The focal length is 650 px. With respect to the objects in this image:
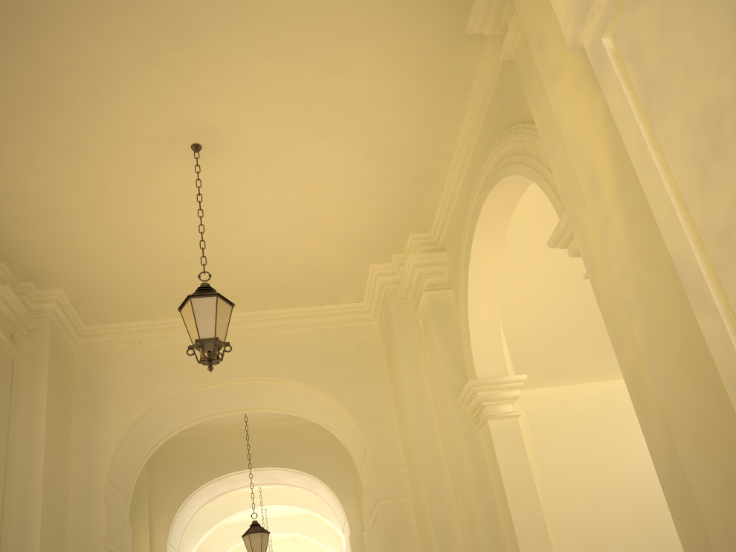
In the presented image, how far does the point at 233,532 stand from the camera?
20767mm

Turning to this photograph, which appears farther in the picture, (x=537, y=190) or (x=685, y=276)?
(x=537, y=190)

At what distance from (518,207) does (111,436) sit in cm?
629

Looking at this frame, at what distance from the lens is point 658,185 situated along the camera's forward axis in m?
2.21

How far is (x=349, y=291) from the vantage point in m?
9.74

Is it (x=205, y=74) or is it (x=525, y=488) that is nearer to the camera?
(x=205, y=74)

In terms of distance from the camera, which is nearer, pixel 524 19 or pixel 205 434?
pixel 524 19

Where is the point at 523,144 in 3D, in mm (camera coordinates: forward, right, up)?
(5830, 1333, 1109)

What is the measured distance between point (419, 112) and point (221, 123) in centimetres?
201

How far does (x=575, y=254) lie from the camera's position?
4838 mm

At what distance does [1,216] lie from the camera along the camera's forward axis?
288 inches

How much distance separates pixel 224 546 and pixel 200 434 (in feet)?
30.0

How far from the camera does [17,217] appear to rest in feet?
24.1

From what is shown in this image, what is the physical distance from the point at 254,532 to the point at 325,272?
4.84 meters

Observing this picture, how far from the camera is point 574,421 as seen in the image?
14.4m

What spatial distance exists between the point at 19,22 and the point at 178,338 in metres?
4.97

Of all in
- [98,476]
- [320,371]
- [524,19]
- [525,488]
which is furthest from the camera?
[320,371]

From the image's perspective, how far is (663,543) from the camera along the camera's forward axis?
1300 cm

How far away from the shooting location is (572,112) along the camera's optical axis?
147 inches

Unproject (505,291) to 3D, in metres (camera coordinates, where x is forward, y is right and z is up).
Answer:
(10.67, 2.24, -0.26)

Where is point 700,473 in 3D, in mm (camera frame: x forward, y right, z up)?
(2681, 1423, -837)

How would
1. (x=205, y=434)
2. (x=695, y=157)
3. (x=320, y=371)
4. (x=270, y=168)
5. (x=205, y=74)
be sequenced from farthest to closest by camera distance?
1. (x=205, y=434)
2. (x=320, y=371)
3. (x=270, y=168)
4. (x=205, y=74)
5. (x=695, y=157)

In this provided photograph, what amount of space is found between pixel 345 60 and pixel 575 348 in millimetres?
8746
